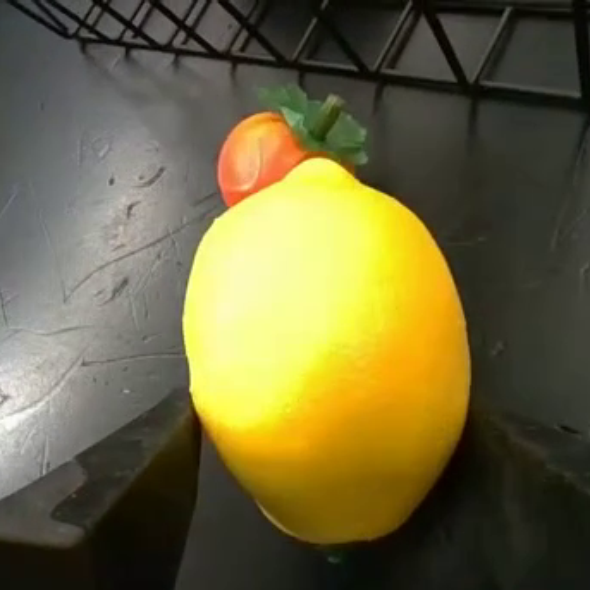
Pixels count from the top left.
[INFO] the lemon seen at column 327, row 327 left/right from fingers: 0.2 centimeters left
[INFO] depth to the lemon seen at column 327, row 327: 8.5 centimeters
